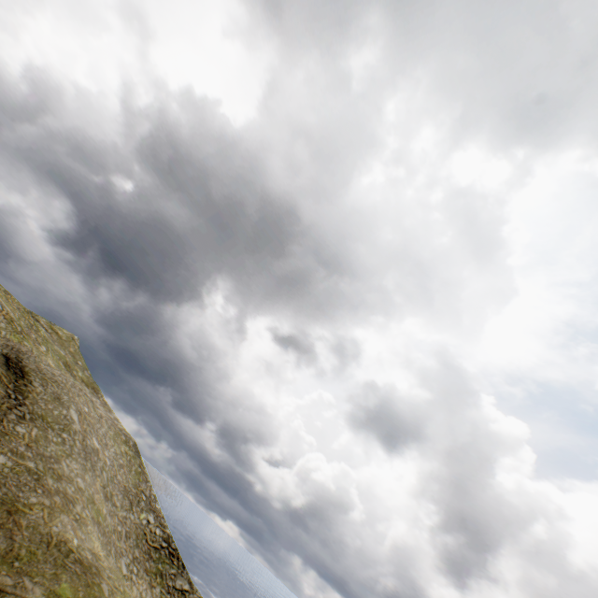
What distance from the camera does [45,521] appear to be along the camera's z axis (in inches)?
720

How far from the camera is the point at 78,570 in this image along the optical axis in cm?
1714

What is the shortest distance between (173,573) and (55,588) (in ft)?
81.6

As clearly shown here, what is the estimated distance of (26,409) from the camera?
82.6 ft

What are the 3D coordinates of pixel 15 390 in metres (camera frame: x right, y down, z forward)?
(-24.72, 7.94, 26.06)

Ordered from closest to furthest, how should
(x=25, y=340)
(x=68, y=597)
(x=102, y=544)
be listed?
(x=68, y=597)
(x=102, y=544)
(x=25, y=340)

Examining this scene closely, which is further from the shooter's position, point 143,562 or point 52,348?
point 52,348

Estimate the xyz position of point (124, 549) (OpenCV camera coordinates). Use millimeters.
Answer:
(-17503, 25198, 30031)

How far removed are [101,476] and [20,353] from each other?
50.4ft

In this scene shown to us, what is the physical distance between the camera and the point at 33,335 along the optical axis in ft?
133

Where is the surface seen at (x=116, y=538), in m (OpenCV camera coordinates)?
(-18.03, 23.66, 29.52)

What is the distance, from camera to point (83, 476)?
1049 inches

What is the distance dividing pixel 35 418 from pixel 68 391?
24.9 feet

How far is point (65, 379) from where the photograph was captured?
34031 millimetres

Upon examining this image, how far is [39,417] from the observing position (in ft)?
85.4

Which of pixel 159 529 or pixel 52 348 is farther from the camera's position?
pixel 52 348

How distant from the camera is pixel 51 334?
5388 centimetres

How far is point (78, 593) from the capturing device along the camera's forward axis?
52.3 feet

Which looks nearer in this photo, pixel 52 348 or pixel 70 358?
pixel 52 348

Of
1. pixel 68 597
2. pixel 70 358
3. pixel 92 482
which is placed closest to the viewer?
pixel 68 597

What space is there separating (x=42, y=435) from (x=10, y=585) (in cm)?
1294

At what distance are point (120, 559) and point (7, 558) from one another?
58.4 ft

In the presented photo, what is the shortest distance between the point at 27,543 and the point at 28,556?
85 centimetres
